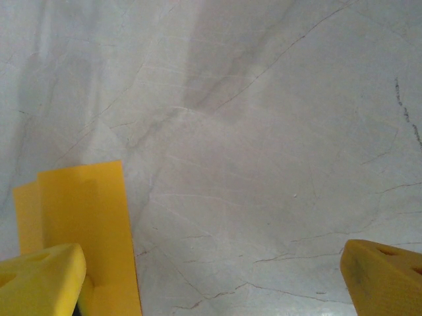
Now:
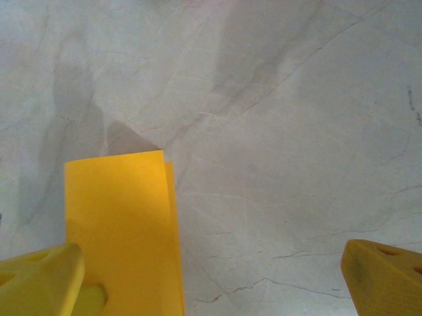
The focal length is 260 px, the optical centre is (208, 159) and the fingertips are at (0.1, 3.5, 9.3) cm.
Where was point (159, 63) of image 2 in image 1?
[127, 51]
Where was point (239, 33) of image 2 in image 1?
[216, 18]
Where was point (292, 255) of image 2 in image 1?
[275, 258]
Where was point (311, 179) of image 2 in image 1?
[294, 178]
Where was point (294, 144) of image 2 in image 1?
[276, 141]
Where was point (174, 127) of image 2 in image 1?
[146, 123]
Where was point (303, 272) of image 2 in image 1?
[287, 276]
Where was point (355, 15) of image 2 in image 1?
[340, 0]
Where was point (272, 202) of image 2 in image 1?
[254, 203]
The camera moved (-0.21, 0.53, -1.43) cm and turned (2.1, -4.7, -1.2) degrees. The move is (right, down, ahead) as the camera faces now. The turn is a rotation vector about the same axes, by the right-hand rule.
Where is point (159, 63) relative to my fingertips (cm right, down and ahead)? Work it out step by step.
Match in image 1: (127, 51)
Lens distortion: small
Without the rotation = (127, 51) rotated by (-2.1, 4.7, 1.2) degrees = (153, 63)
Shift in x = 153 − 159 = -6 px, too small to triangulate
Depth by eye ≈ 21.4 cm
Right of the camera = (x − centre x) × depth / focal length = (159 − 208) × 21.4 / 260 = -4.0 cm
Down from the camera = (y − centre y) × depth / focal length = (63 − 159) × 21.4 / 260 = -7.9 cm
From the fingertips = (right, down, depth) − fingertips = (-4.0, -7.9, 21.4) − (0.1, 3.5, 9.3) = (-4.1, -11.4, 12.1) cm
Would closing now pinch that exact spot? no
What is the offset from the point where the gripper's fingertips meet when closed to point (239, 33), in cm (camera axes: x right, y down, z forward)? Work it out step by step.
Match in image 1: (216, 18)
Lens distortion: small
Without the rotation = (216, 18) rotated by (-2.1, 4.7, 1.2) degrees = (240, 30)
Shift in y = 30 − 33 = -3 px, too small to triangulate
Depth by eye ≈ 17.4 cm
Right of the camera = (x − centre x) × depth / focal length = (239 − 208) × 17.4 / 260 = 2.1 cm
Down from the camera = (y − centre y) × depth / focal length = (33 − 159) × 17.4 / 260 = -8.4 cm
From the fingertips = (right, down, depth) − fingertips = (2.1, -8.4, 17.4) − (0.1, 3.5, 9.3) = (2.0, -11.9, 8.1) cm
Would closing now pinch that exact spot? no
